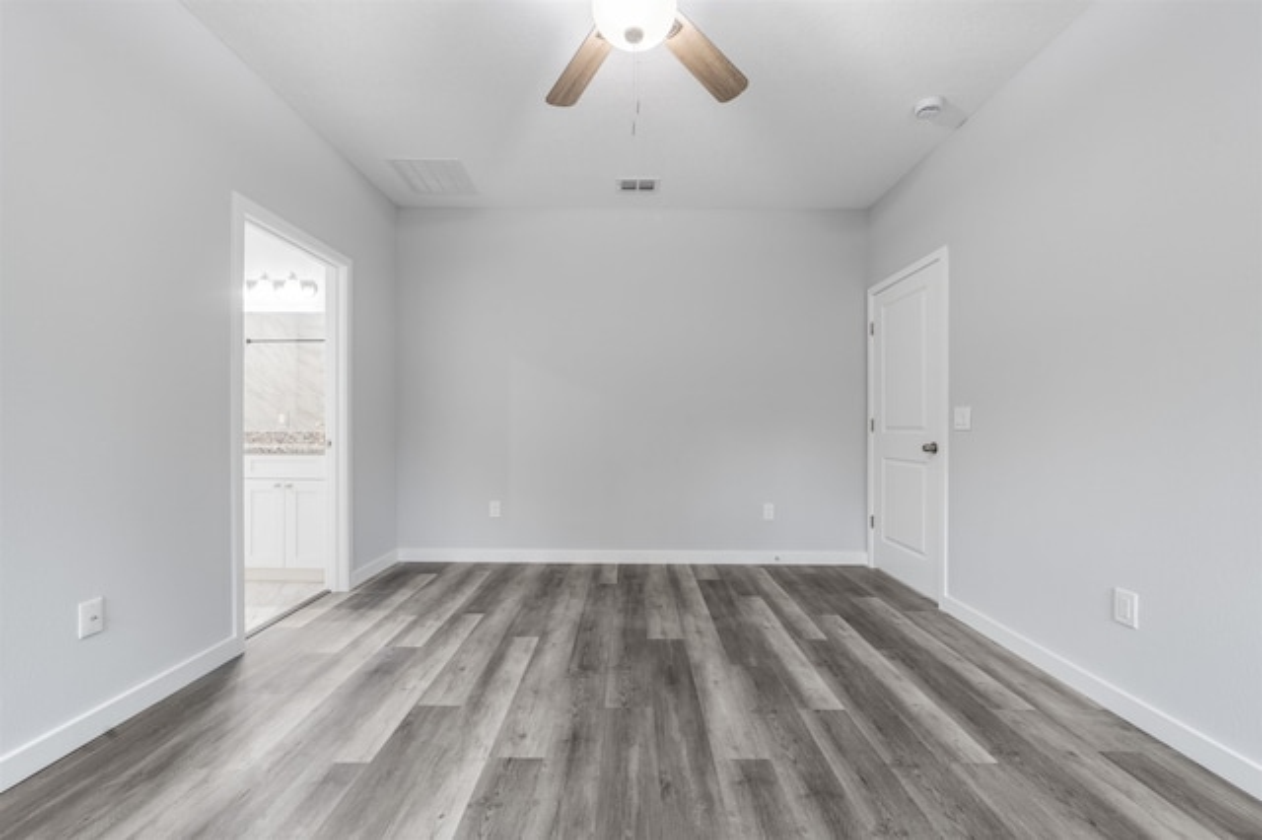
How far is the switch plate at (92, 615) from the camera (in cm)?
173.5
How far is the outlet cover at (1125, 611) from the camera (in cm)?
191.5
